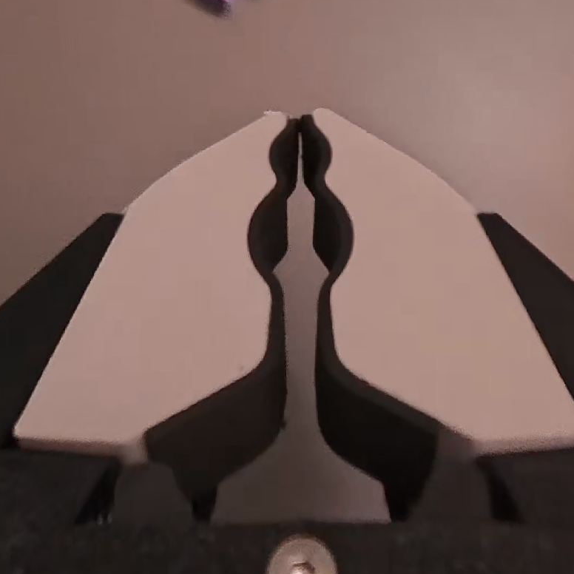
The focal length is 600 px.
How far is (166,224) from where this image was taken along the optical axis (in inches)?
3.69

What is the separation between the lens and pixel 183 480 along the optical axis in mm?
76

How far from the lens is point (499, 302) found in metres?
0.082

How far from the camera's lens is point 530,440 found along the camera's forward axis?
2.69 inches

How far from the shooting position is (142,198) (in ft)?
0.323
